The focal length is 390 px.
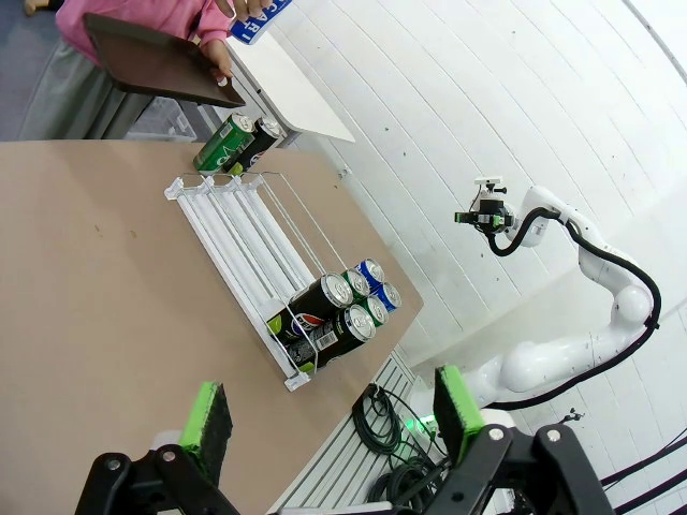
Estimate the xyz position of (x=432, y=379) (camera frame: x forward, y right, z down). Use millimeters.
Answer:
(2233, 535, 705)

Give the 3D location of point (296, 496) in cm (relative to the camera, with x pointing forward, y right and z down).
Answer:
(61.5, -8.4, 42.5)

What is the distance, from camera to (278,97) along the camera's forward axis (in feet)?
4.296

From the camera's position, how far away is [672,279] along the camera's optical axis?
61.76 inches

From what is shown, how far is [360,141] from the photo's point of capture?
217.9cm

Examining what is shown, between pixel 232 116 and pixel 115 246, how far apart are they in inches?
12.42

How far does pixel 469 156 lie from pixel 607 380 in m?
1.500

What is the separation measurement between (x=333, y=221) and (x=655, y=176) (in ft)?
5.862

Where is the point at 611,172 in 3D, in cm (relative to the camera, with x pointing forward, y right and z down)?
(164.7, 139.2, -46.7)

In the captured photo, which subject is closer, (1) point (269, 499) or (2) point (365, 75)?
(1) point (269, 499)

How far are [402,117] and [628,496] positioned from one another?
2.854 metres

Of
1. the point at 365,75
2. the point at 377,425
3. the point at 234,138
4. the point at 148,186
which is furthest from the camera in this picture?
the point at 365,75

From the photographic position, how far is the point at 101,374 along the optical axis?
13.97 inches

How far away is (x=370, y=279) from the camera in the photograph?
66.3 centimetres

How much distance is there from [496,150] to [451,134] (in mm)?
258

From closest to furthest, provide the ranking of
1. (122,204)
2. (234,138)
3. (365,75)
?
(122,204) < (234,138) < (365,75)

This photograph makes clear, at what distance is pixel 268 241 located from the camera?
28.57 inches

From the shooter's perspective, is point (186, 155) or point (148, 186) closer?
point (148, 186)

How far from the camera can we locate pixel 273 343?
0.583m

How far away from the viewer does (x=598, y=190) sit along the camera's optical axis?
1693 mm

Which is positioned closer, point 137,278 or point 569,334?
point 137,278

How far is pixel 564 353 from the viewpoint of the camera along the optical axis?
0.814 metres

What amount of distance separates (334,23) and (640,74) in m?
1.814
